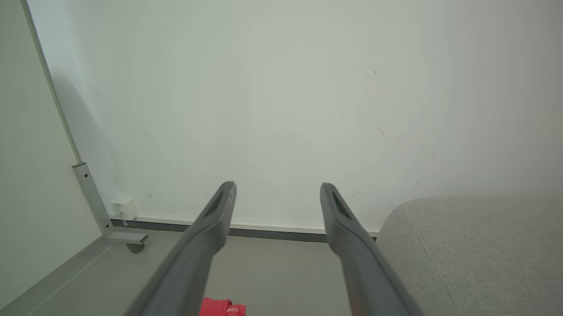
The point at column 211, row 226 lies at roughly 8.1 cm from the camera.
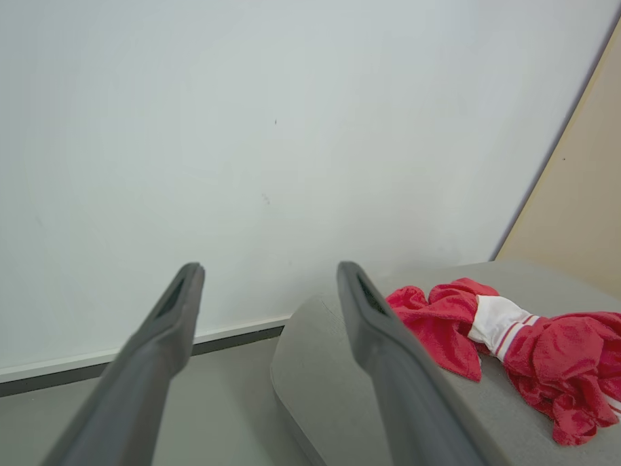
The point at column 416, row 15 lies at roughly 77.3 cm from the camera.
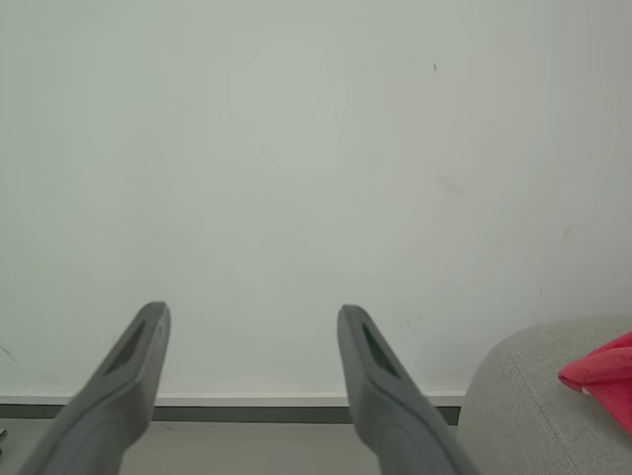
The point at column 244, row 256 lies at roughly 71.5 cm from the camera.
